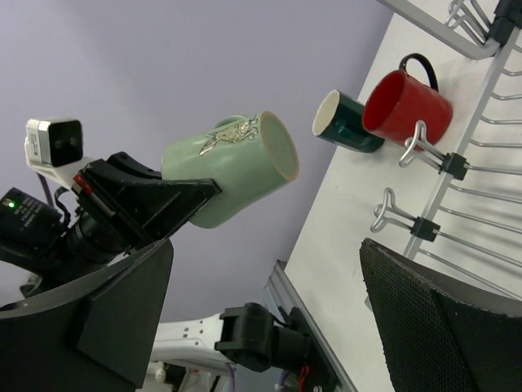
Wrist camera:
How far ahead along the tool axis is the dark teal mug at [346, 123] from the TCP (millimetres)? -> I'd say 345 millimetres.
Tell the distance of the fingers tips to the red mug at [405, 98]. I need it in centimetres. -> Estimated at 33.4 centimetres.
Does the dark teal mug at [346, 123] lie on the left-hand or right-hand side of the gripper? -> Confirmed: right.
